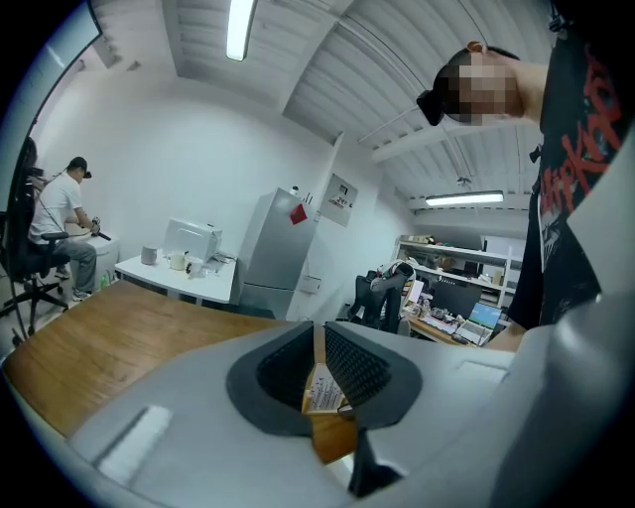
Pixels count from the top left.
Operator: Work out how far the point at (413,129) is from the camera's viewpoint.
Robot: Roughly 1380 mm
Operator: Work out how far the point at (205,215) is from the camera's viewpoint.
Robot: Roughly 1385 mm
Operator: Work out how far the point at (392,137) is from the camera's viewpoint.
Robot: Roughly 1664 mm
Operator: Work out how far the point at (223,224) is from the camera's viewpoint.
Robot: Roughly 1488 mm
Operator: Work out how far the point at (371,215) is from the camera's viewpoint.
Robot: Roughly 2249 mm
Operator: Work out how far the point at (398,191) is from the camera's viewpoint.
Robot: Roughly 2789 mm
